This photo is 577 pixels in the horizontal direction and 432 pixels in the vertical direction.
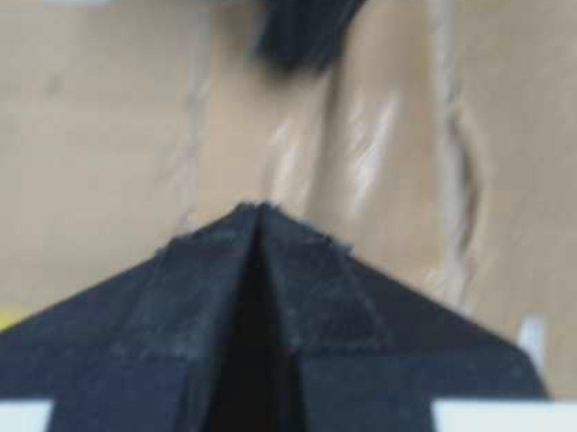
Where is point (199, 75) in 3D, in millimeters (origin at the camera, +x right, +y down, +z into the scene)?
(-14, -23, 142)

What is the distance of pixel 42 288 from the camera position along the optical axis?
129mm

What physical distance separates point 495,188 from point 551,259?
0.043 feet

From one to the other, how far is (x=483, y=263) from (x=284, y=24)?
47 mm

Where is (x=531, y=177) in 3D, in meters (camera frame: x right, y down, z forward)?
(0.036, -0.006, 0.132)

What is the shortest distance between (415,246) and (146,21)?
0.059 m

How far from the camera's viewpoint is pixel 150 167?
0.446ft

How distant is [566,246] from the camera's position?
12.7 centimetres

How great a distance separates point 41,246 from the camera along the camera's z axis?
0.132 metres

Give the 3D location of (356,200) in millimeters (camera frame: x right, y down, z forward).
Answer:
(10, -2, 132)

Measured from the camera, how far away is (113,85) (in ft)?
0.467

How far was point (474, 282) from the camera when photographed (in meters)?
0.126

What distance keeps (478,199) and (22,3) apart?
0.083 meters

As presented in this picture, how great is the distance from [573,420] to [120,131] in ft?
0.298

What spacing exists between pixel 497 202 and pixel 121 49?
0.065 meters

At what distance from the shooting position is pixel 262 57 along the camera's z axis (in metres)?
0.143

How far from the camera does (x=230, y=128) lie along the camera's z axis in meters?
0.138

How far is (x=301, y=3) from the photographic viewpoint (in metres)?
0.137
